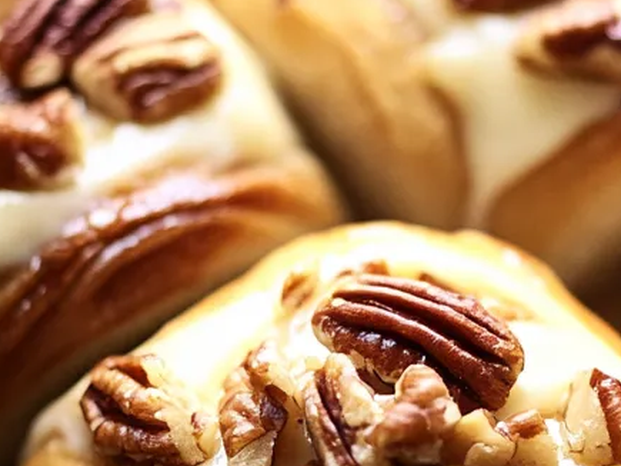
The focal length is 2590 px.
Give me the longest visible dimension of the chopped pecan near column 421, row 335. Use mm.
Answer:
Approximately 25 millimetres.
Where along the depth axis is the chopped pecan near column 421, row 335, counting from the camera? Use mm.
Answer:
Approximately 300 millimetres.
